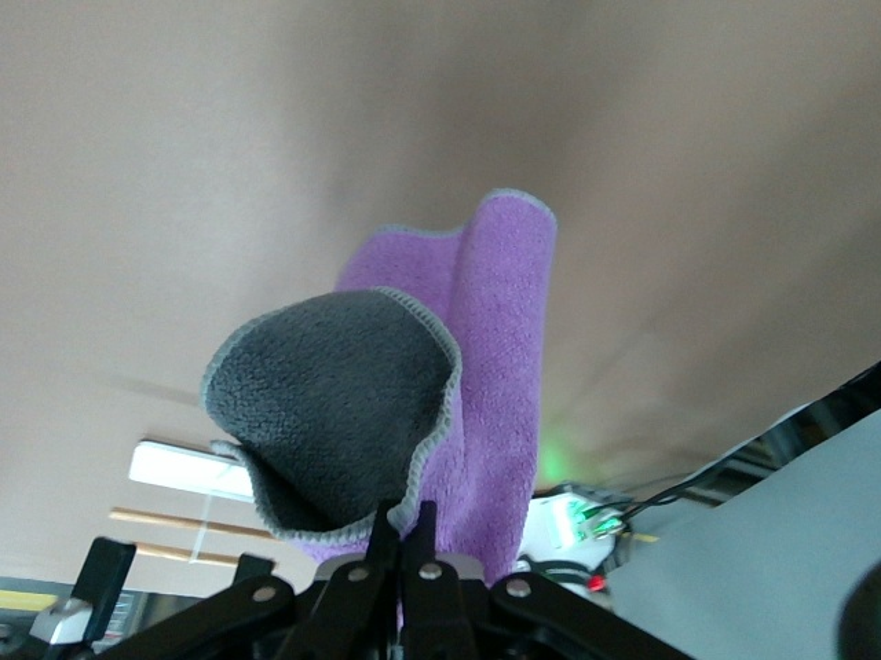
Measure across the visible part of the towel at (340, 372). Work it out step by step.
Actual size ~ 12.6 cm
Edge pixels: (213, 362), (538, 389)
Apparent size = sqrt((538 - 213)**2 + (389 - 362)**2) = 326 px
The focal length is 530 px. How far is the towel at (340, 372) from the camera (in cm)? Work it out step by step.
Depth = focal length * actual size / apparent size = 530 * 12.6 / 326 = 20.5 cm
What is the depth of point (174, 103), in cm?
43.8
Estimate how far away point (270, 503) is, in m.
0.194
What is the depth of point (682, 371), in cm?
71.7
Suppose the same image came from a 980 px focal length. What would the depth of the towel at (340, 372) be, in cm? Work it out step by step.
Depth = focal length * actual size / apparent size = 980 * 12.6 / 326 = 37.9 cm
